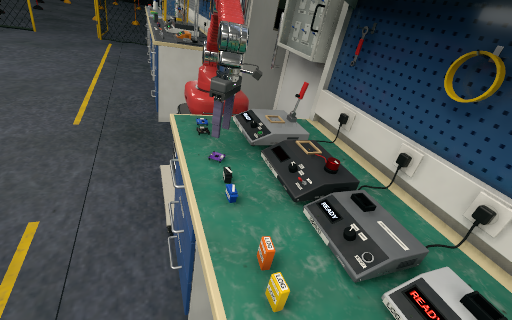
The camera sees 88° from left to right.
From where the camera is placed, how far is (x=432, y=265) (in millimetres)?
652

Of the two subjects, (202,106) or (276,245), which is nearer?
(276,245)

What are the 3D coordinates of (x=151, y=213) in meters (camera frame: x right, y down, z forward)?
(-0.682, 0.349, 1.732)

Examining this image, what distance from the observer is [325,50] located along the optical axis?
1.26 meters

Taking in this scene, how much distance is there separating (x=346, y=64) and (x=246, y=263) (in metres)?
0.99

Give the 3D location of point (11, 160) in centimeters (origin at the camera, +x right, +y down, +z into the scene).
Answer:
(-176.9, 0.4, 192.0)

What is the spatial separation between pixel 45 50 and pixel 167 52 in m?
3.26

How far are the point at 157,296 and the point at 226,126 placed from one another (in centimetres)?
94.7

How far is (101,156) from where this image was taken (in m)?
2.16

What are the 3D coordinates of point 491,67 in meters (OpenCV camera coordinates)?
(0.613, -0.241, 0.691)

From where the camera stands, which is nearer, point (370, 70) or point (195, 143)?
point (195, 143)

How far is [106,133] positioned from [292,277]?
2.48 m

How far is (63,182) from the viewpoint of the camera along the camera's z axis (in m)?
1.83

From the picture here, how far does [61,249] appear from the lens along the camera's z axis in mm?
1399

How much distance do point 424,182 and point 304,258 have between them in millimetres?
501

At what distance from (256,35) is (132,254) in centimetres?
181.1

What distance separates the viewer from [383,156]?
0.97 metres

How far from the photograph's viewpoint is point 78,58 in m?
4.32

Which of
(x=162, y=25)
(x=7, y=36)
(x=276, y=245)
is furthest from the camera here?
(x=7, y=36)

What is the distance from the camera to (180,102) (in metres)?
2.86

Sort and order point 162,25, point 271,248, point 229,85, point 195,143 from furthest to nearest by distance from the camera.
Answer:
point 162,25 → point 195,143 → point 229,85 → point 271,248

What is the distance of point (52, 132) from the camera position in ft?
7.64
